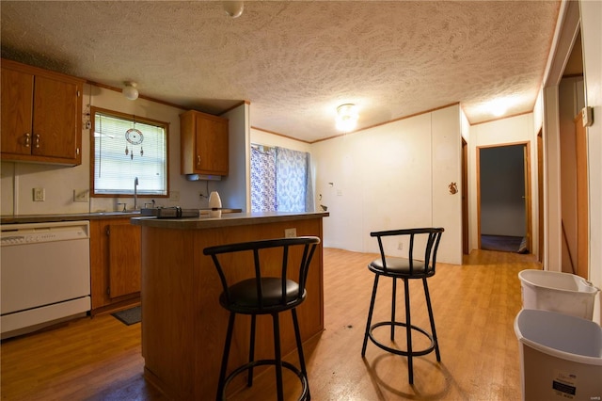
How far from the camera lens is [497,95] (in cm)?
342

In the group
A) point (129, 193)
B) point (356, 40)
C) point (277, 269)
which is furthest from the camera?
point (129, 193)

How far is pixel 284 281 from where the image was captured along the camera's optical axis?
99 centimetres

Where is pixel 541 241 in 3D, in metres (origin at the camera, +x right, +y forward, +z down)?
(3.42, 3.60, 0.58)

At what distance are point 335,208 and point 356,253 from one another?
104cm

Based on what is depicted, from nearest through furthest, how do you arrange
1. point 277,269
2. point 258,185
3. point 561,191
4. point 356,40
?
point 277,269 < point 356,40 < point 561,191 < point 258,185

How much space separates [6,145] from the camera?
6.82 feet

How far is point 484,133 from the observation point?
462 centimetres

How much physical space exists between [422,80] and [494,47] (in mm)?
719

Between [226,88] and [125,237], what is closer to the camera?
[125,237]

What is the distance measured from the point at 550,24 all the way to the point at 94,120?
4367mm

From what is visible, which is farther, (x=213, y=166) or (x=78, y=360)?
(x=213, y=166)

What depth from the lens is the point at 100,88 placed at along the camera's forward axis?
112 inches

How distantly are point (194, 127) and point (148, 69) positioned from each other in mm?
867

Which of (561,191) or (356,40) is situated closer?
(356,40)

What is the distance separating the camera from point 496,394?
127 cm

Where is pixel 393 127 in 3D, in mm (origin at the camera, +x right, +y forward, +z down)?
(1604, 4379, -1262)

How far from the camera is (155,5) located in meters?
1.74

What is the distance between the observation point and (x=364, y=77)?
9.31 ft

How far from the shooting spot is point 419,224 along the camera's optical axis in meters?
4.05

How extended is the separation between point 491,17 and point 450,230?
2.72 metres

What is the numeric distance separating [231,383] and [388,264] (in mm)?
1073

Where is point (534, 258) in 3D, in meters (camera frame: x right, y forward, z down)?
(3.75, 4.06, 0.93)
